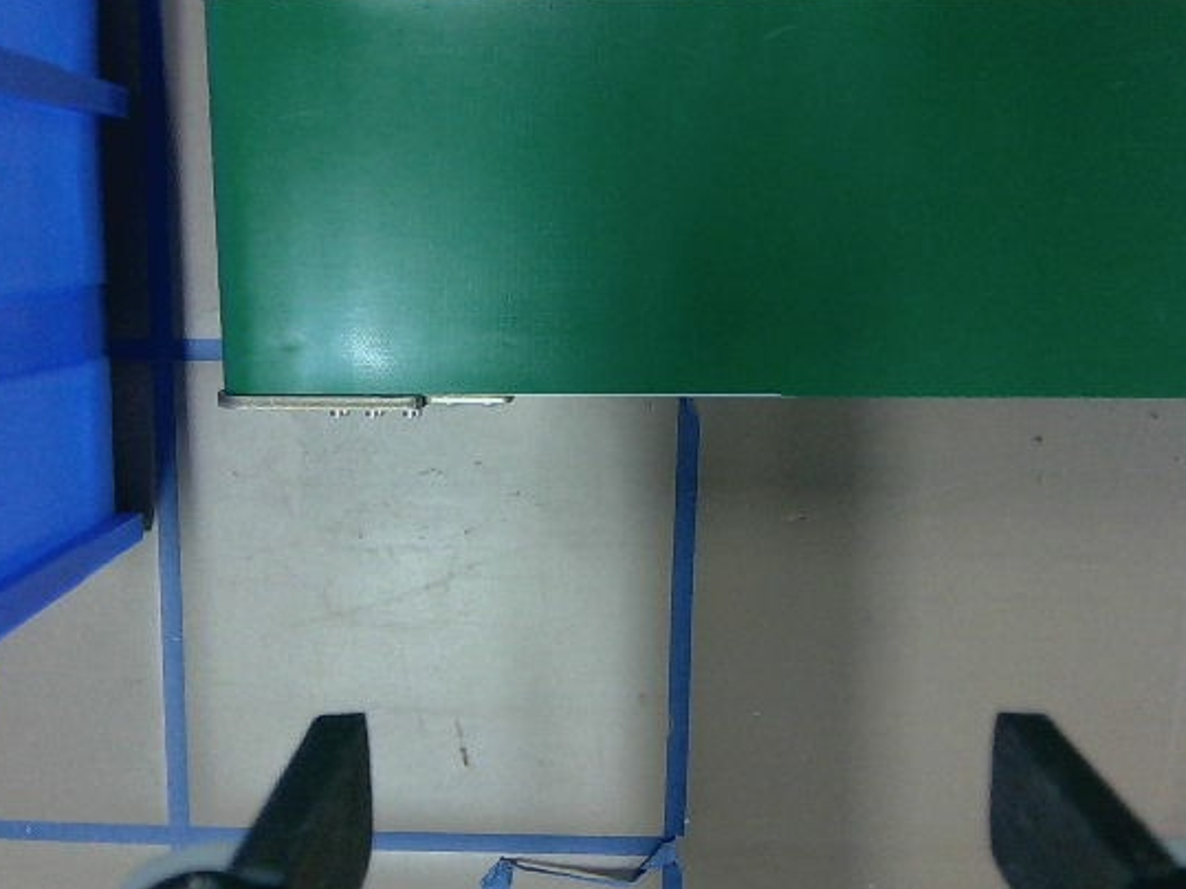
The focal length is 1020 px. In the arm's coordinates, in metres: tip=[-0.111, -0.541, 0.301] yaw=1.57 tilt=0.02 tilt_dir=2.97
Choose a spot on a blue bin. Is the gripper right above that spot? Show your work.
Blue bin: pixel (5, 383)
Spot straight below the gripper: (641, 433)
Offset right in the picture ≈ -0.235 m
Offset up in the picture ≈ 0.037 m
Picture right, in the arm's axes = (cos(yaw), sin(yaw)) = (cos(1.57), sin(1.57)) = (0.001, 1.000)
Picture up, in the arm's axes = (-sin(yaw), cos(yaw)) = (-1.000, 0.001)
Move = offset right · picture right + offset up · picture up = -0.235 · (0.001, 1.000) + 0.037 · (-1.000, 0.001) = (-0.037, -0.235) m
Target = tip + move = (-0.111, -0.541) + (-0.037, -0.235) = (-0.148, -0.776) m
Distance to move = √((-0.037)² + (-0.235)²) = 0.238 m
Lined up (within 0.02 m)? 0.238 ≥ 0.02, so no
